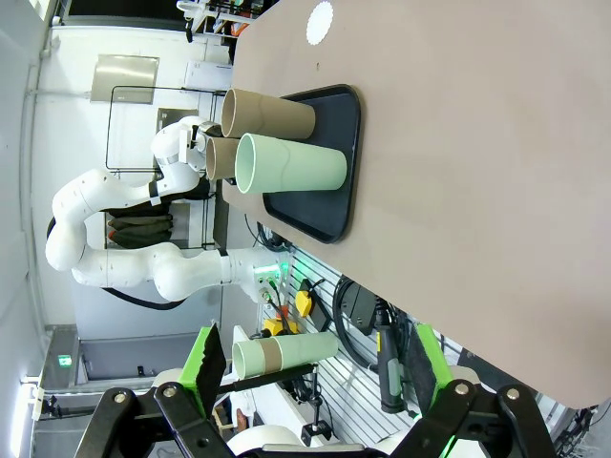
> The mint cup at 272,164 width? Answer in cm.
7.1 centimeters.
